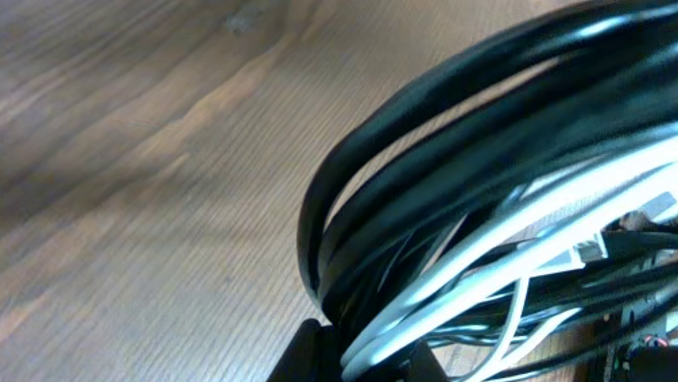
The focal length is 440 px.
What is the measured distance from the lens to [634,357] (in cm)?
37.0

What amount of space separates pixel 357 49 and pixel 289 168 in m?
0.140

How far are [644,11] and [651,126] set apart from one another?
16mm

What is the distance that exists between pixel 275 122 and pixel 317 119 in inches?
1.39

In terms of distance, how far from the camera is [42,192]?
24.0 centimetres

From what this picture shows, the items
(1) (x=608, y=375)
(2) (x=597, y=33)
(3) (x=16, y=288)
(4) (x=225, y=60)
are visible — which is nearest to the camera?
(2) (x=597, y=33)

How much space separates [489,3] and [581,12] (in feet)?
1.705

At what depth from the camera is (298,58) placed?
13.87 inches

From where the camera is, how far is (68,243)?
0.238 m

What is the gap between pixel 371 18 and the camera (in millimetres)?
408

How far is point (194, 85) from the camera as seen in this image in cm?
30.2

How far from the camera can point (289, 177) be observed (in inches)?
12.38

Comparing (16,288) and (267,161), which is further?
(267,161)

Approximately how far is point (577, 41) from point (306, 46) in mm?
319

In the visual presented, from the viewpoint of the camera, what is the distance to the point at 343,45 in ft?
1.248

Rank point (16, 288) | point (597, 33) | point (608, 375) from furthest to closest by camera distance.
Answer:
point (608, 375)
point (16, 288)
point (597, 33)

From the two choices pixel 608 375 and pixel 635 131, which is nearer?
pixel 635 131

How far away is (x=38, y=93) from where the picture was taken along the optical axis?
10.01 inches

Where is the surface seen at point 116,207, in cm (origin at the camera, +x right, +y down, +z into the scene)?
(-12.7, 0.9, 25.5)

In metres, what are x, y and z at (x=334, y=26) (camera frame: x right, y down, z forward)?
(-0.003, -0.144, 0.383)

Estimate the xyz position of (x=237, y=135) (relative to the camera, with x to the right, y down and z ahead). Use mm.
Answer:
(-69, -38, 306)

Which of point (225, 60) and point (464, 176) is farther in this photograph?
point (225, 60)

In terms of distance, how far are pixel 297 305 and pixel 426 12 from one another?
0.332m
